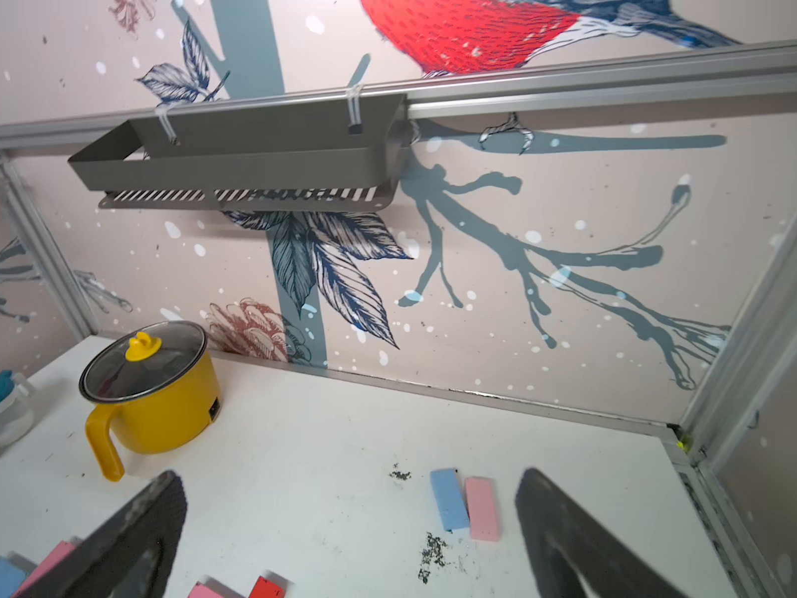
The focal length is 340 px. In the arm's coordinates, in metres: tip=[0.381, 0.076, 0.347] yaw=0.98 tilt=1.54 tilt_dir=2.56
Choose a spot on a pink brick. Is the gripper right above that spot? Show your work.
Pink brick: pixel (482, 510)
Going straight down, the gripper lands: below the image
Error right in the image ~ 0.130 m
Error up in the image ~ 0.176 m
Image right, in the arm's axes = (cos(yaw), sin(yaw)) = (cos(0.98), sin(0.98)) = (0.557, 0.830)
Image up, in the arm's axes = (-sin(yaw), cos(yaw)) = (-0.830, 0.557)
Move = error right * image right + error up * image up = 0.130 * (0.557, 0.830) + 0.176 * (-0.830, 0.557) = (-0.074, 0.206) m
Target = tip + move = (0.381, 0.076) + (-0.074, 0.206) = (0.307, 0.282) m
Length of the move = sqrt((-0.074)**2 + 0.206**2) = 0.219 m
Lined up (within 0.02 m)? 0.219 >= 0.02, so no
